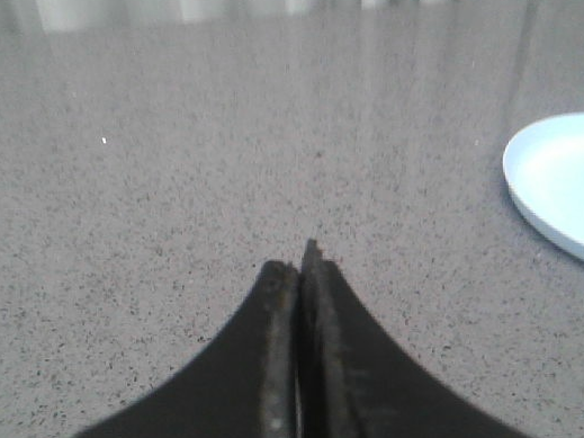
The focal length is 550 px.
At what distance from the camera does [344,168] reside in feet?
1.446

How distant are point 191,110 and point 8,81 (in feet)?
0.718

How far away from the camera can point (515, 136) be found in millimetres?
429

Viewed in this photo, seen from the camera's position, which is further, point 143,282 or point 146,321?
point 143,282

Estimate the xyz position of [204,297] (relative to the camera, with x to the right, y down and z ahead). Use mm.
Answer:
(-53, 47, 340)

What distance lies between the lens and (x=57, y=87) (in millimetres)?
574

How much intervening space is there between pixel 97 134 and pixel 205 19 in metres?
0.289

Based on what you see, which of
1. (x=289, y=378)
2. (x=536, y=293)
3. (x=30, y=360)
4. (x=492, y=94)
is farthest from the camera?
(x=492, y=94)

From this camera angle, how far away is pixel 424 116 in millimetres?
502

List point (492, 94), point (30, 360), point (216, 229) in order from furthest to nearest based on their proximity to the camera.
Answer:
point (492, 94) → point (216, 229) → point (30, 360)

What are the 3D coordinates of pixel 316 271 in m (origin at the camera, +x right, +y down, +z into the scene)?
(0.005, 0.011, 0.113)

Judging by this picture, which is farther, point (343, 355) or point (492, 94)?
point (492, 94)

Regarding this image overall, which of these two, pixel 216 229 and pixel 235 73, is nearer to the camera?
pixel 216 229

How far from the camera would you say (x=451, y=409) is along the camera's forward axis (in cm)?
7.0

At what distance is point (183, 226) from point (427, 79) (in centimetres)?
31.3

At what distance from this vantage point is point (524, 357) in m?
0.299

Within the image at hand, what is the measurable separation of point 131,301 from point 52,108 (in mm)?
288

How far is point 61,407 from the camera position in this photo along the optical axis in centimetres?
28.8

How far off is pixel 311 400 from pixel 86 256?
0.311m

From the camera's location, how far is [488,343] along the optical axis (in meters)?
0.307

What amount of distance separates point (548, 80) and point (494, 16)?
0.185 meters

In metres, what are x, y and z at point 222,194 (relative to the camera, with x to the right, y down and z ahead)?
(-0.053, -0.019, 0.421)

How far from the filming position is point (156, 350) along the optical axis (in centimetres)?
31.2
